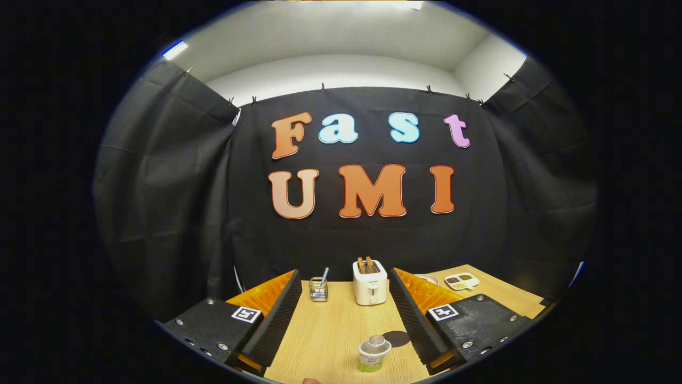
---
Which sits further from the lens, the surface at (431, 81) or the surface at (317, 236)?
the surface at (431, 81)
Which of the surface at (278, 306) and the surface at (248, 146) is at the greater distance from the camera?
the surface at (248, 146)
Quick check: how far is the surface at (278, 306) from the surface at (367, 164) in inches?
31.7 in
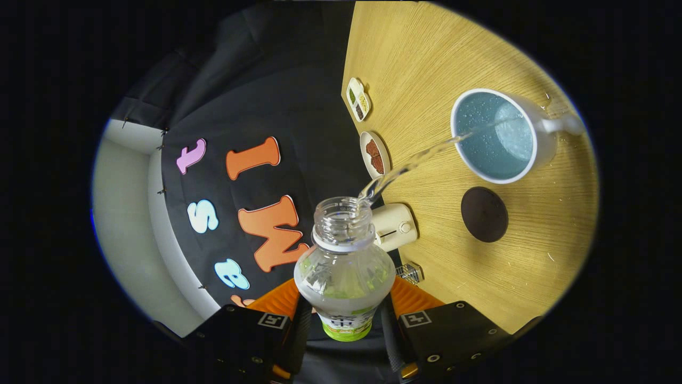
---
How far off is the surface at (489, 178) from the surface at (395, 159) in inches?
13.6 in
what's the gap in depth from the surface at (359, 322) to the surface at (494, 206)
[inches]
2.1 in
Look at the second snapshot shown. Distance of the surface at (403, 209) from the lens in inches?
15.9 in
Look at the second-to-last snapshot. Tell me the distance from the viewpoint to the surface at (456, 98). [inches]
34.1 in
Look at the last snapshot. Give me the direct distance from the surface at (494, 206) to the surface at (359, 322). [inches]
8.2 in
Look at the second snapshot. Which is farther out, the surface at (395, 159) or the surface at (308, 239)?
the surface at (308, 239)
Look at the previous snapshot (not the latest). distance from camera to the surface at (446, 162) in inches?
32.6 in
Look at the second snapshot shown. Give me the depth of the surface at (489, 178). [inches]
3.3 in
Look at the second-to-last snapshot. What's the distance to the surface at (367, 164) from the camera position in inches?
32.6 in
